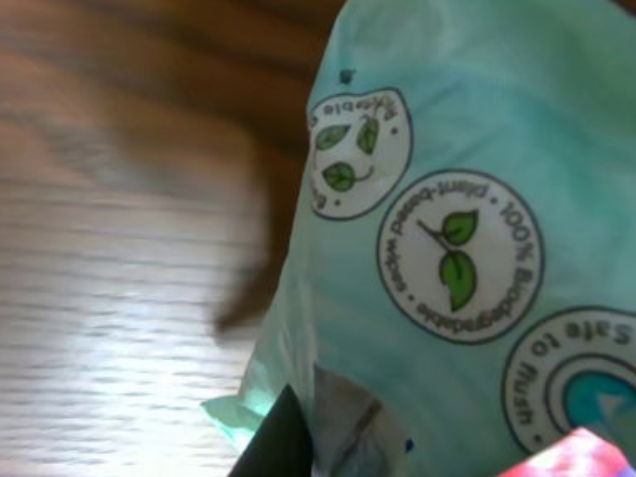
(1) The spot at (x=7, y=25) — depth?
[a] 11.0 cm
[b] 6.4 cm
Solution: [a]
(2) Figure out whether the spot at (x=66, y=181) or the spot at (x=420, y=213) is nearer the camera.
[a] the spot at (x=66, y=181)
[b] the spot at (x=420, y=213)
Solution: [b]
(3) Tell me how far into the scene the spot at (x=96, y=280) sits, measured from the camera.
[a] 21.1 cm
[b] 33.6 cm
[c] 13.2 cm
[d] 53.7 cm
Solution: [c]
